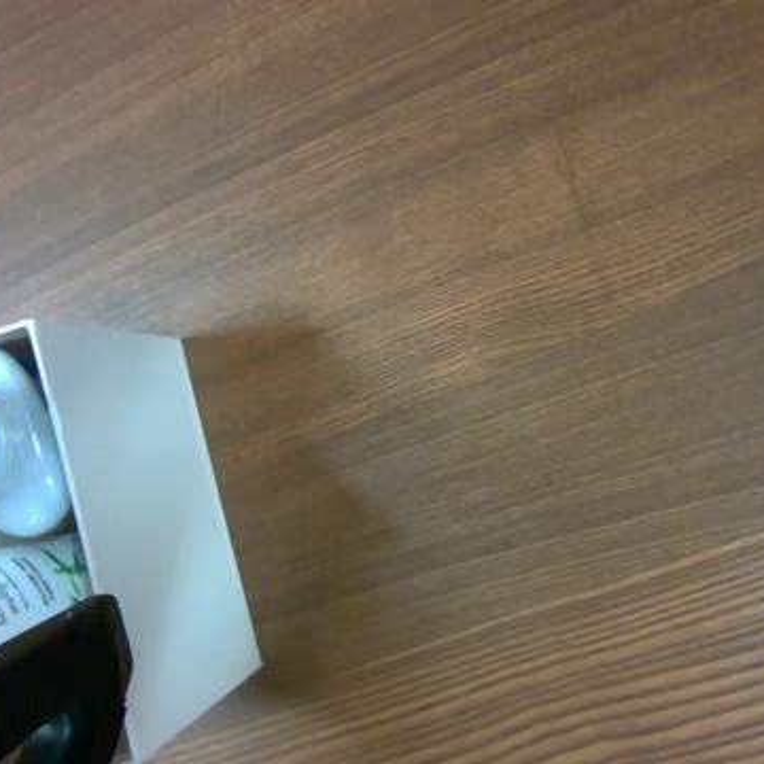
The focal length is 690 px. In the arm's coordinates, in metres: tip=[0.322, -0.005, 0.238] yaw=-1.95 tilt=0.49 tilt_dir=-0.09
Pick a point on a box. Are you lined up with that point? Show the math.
Box: at (111, 372)
Going straight down, the gripper lands at: (555, 470)
Error right in the image ≈ -0.199 m
Error up in the image ≈ 0.046 m
Image right, in the arm's axes = (cos(yaw), sin(yaw)) = (cos(-1.95), sin(-1.95)) = (-0.370, -0.929)
Image up, in the arm's axes = (-sin(yaw), cos(yaw)) = (0.929, -0.370)
Move = error right × image right + error up × image up = -0.199 × (-0.370, -0.929) + 0.046 × (0.929, -0.370) = (0.116, 0.168) m
New position = tip + move = (0.322, -0.005) + (0.116, 0.168) = (0.438, 0.163) m
Length of the move = √(0.116² + 0.168²) = 0.204 m
Lined up (within 0.02 m)? 0.204 ≥ 0.02, so no
